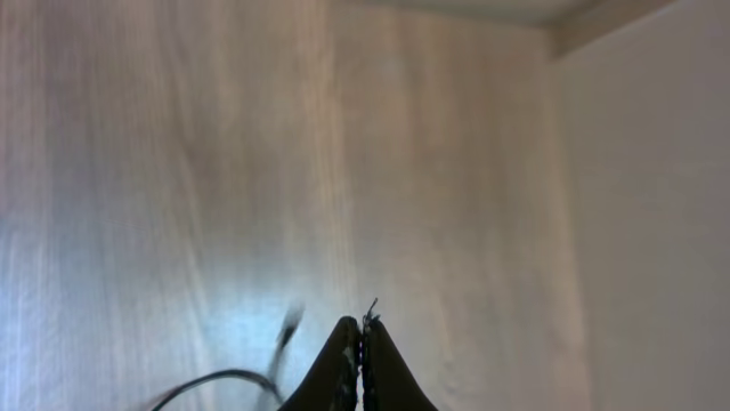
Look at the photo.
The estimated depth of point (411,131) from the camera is 48.6 cm.
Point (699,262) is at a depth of 44.5 cm.
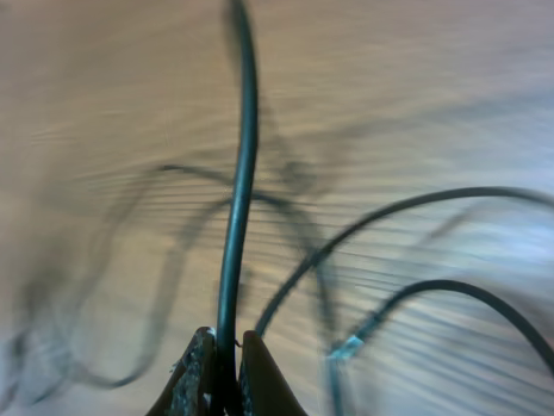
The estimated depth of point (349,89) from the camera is 23.2 cm.
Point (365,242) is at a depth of 22.1 cm.
